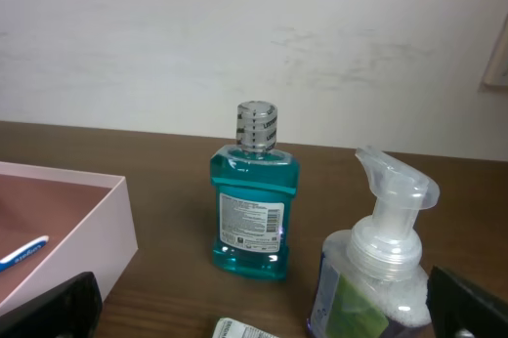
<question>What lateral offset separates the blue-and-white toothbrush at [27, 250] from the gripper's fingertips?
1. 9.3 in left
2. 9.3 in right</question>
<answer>1</answer>
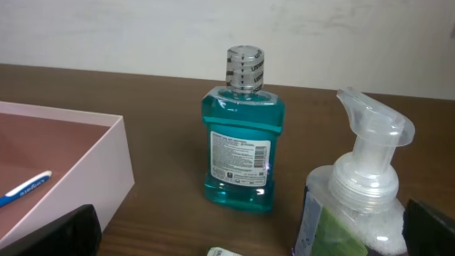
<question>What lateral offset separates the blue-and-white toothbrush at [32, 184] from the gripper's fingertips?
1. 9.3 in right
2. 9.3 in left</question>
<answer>2</answer>
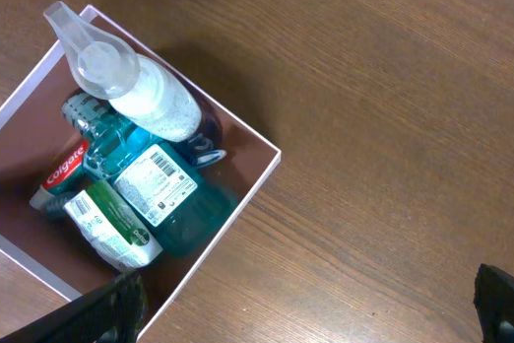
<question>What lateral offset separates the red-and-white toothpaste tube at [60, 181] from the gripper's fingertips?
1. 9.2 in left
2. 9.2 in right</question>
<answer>1</answer>
